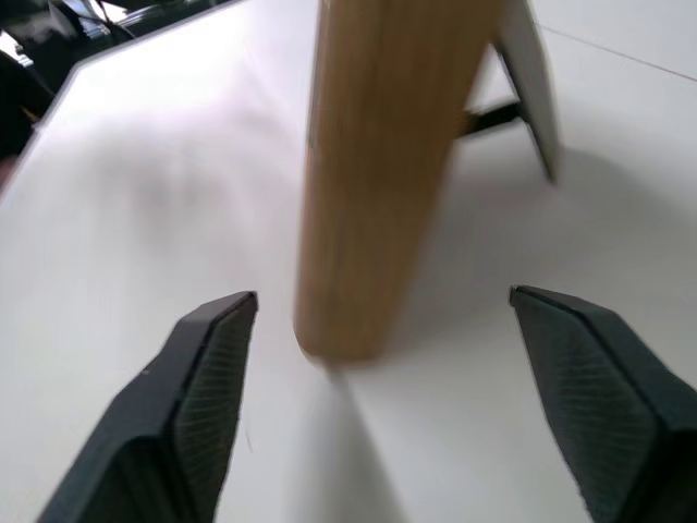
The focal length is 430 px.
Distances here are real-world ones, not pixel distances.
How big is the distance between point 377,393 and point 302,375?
0.025 m

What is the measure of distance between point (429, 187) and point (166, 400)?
0.210 ft

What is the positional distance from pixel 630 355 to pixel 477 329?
0.058 m

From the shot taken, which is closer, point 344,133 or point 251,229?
point 344,133

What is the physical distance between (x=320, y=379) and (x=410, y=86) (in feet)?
0.290

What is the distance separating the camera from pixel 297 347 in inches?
5.47

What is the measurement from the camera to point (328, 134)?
84 mm

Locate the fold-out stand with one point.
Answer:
(528, 86)

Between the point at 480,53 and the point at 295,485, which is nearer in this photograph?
the point at 480,53

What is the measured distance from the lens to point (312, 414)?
4.84 inches

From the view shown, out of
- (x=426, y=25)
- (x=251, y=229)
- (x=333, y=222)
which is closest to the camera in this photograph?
(x=426, y=25)

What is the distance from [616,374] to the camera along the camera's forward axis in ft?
0.212

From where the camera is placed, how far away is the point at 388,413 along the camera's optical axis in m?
0.117

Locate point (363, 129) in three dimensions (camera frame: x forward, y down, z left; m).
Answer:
(0.082, -0.025, -0.004)

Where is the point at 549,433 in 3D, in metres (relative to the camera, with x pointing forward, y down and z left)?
(0.094, 0.038, -0.046)

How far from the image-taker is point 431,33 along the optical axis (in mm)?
70

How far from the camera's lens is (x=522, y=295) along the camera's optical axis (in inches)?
3.85

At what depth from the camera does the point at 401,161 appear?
8.7 centimetres
